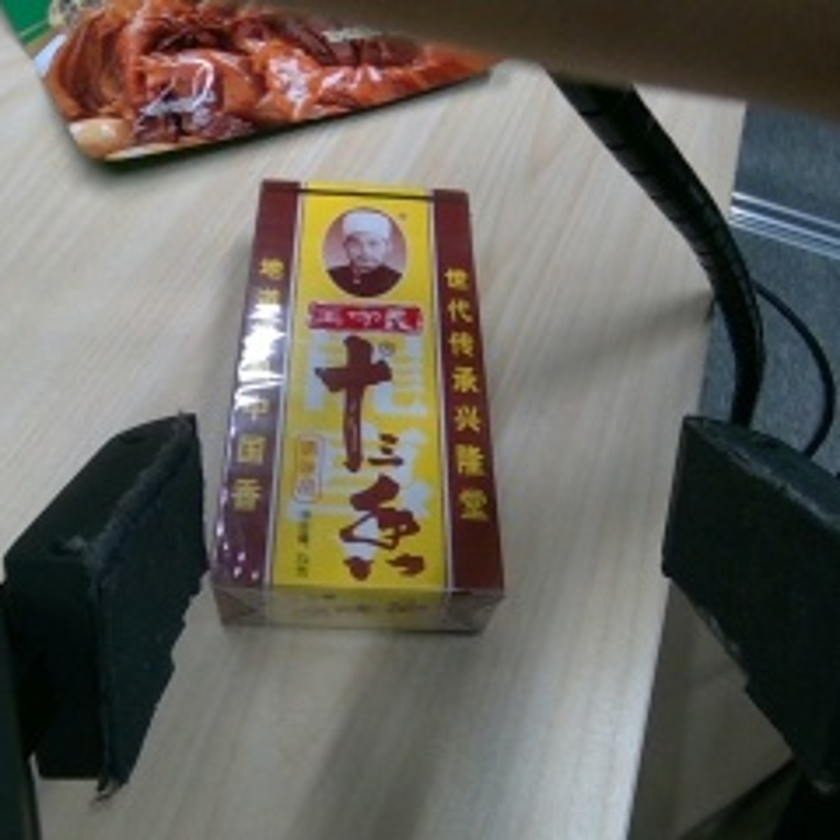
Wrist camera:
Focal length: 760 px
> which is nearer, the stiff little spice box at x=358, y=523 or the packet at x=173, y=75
the stiff little spice box
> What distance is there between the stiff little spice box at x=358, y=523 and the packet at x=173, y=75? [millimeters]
about 182 millimeters
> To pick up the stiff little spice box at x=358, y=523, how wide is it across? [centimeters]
about 5.6 centimeters
